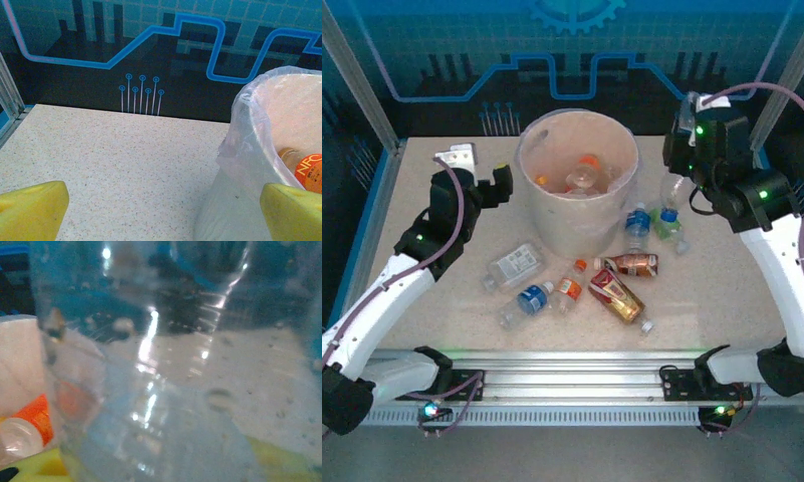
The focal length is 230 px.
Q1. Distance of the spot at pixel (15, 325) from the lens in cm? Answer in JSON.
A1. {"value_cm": 31.4}

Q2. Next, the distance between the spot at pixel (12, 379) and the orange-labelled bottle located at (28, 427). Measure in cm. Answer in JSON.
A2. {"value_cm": 14.4}

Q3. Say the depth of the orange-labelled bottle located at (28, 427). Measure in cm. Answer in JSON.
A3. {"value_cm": 27.0}

